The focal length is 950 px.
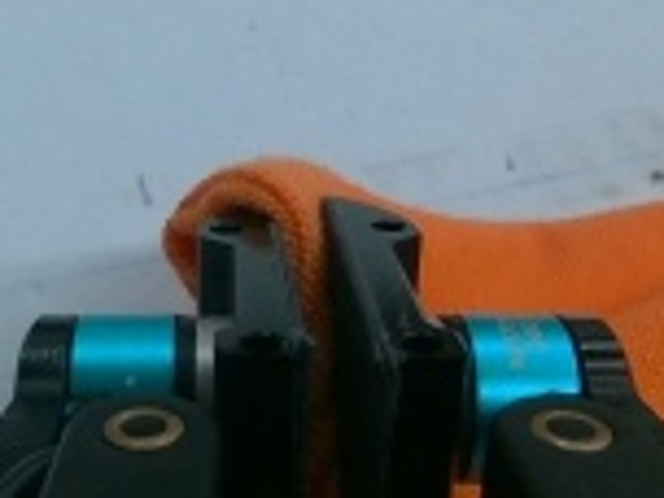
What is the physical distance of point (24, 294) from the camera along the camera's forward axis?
12.6 centimetres

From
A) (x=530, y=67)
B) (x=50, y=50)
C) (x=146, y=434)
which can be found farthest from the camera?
(x=530, y=67)

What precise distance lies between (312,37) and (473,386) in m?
0.103

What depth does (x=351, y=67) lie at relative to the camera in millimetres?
173

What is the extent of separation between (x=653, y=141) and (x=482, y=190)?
0.137 ft

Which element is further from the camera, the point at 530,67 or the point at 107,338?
the point at 530,67

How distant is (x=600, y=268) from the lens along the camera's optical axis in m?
0.159

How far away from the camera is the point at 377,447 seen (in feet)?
0.278

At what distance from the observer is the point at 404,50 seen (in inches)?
7.06

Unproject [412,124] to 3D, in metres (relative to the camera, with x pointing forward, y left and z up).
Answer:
(0.169, -0.014, 0.022)

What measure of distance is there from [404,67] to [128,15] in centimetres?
5.1

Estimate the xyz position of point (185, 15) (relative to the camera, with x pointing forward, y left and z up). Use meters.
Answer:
(0.167, 0.026, 0.041)

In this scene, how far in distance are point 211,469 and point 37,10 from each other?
0.370 feet

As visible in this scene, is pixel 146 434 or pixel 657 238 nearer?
pixel 146 434

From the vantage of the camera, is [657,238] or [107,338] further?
[657,238]

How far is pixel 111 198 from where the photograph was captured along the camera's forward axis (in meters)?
0.140

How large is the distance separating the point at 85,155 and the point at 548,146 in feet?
0.273

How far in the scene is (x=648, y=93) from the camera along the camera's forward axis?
19.4cm

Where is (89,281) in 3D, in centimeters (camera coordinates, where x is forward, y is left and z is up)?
(13.1, 3.4, -0.5)

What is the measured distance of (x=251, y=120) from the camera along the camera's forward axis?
0.158m

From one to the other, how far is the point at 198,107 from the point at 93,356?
7.9cm

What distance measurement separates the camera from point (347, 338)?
94mm

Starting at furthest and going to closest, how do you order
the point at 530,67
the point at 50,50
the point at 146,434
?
the point at 530,67
the point at 50,50
the point at 146,434
